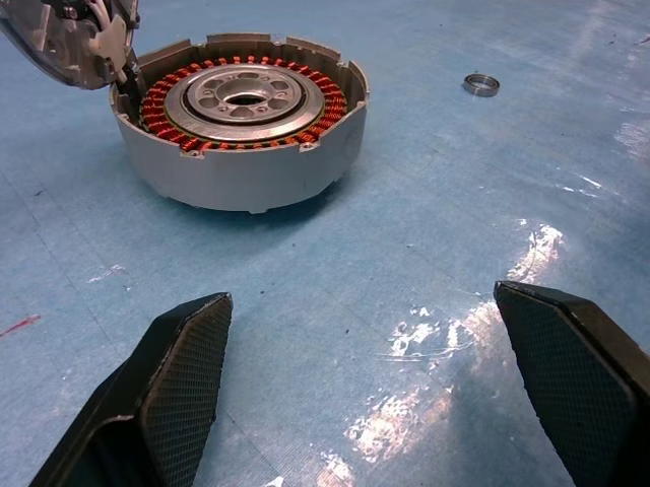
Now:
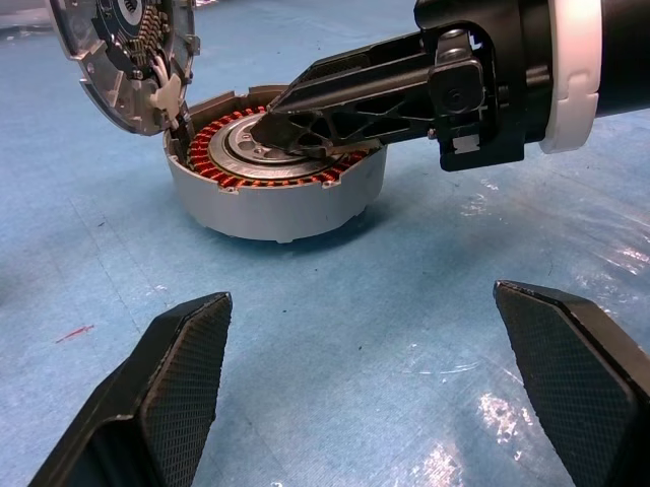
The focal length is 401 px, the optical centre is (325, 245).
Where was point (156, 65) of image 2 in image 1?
[94, 3]
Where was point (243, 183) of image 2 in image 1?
[208, 146]
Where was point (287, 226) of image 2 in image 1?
[261, 195]
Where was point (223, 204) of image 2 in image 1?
[187, 170]
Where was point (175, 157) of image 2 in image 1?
[125, 116]
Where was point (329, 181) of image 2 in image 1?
[307, 142]
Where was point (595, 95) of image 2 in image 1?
moved
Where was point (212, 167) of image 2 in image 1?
[171, 128]
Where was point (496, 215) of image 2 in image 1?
[476, 184]
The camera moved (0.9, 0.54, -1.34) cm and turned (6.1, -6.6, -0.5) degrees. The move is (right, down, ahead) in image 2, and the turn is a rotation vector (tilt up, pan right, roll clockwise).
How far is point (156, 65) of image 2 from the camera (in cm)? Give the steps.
In image 1: (94, 3)
Lens distortion: small
With the camera's turn undone = (94, 3) rotated by (-6.1, 6.6, 0.5) degrees = (164, 67)
Shift in x = 164 − 156 = 8 px, too small to triangulate
Depth by eye ≈ 16.0 cm
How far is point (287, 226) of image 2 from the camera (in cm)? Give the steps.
In image 1: (261, 195)
Lens distortion: small
With the camera's turn undone = (261, 195) rotated by (-6.1, 6.6, 0.5) degrees = (308, 238)
Shift in x = 308 − 287 = 21 px
Pixels from centre = 308 − 325 = -17 px
Depth = (focal length × move right − pixels from centre × move ahead) / shift = (401 × 0.9 − (-17) × (-1.34)) / 21 = (360.9 − 22.78) / 21 = 338.12 / 21 = 16.1 cm
